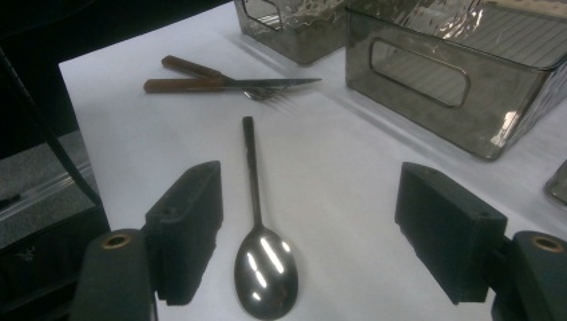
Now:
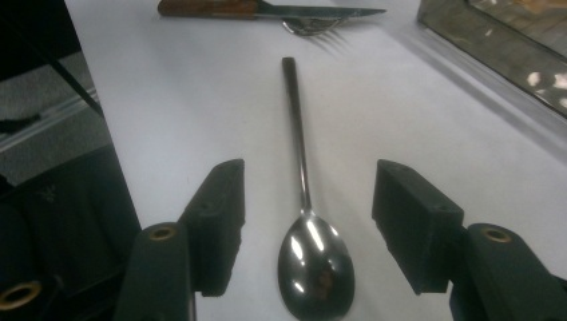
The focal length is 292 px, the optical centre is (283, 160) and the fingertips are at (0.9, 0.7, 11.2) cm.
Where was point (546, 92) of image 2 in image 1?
[438, 128]
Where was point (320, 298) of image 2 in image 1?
[277, 306]
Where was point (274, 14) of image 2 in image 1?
[237, 86]
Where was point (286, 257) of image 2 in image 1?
[242, 269]
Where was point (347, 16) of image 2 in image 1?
[292, 84]
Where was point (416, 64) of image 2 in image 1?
[346, 115]
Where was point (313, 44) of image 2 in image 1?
[267, 106]
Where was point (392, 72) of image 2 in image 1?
[328, 122]
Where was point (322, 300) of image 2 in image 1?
[279, 307]
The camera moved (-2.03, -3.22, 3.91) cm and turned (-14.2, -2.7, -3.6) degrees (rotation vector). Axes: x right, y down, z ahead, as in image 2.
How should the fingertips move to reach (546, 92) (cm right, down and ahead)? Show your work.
In image 1: (438, 128)
Lens distortion: small
Without the rotation = (438, 128) rotated by (14.2, 2.7, 3.6) degrees = (470, 61)
Disparity in x = 470 − 546 = -76 px
Pixels from centre = 470 − 283 = 187 px
Depth = (focal length × move right − pixels from centre × move ahead) / disparity = (292 × (-2.03) − 187 × 3.91) / (-76) = (-592.76 − 731.17) / (-76) = -1323.93 / (-76) = 17.4 cm
Right of the camera ≈ 15.9 cm
Down from the camera ≈ -4.1 cm
From the fingertips = (right, down, depth) − fingertips = (15.9, -4.1, 17.4) − (0.9, 0.7, 11.2) = (15.0, -4.8, 6.2) cm
Is that point where the fingertips would close? no
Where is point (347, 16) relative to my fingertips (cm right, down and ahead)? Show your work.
In image 1: (292, 84)
Lens distortion: small
Without the rotation = (292, 84) rotated by (14.2, 2.7, 3.6) degrees = (315, 0)
Disparity in x = 315 − 347 = -32 px
Pixels from centre = 315 − 283 = 32 px
Depth = (focal length × move right − pixels from centre × move ahead) / disparity = (292 × (-2.03) − 32 × 3.91) / (-32) = (-592.76 − 125.12) / (-32) = -717.88 / (-32) = 22.4 cm
Right of the camera = (x − centre x) × depth / focal length = (347 − 283) × 22.4 / 292 = 4.9 cm
Down from the camera = (y − centre y) × depth / focal length = (16 − 160) × 22.4 / 292 = -11.0 cm
From the fingertips = (right, down, depth) − fingertips = (4.9, -11.0, 22.4) − (0.9, 0.7, 11.2) = (4.0, -11.7, 11.2) cm
Is that point where the fingertips would close? no
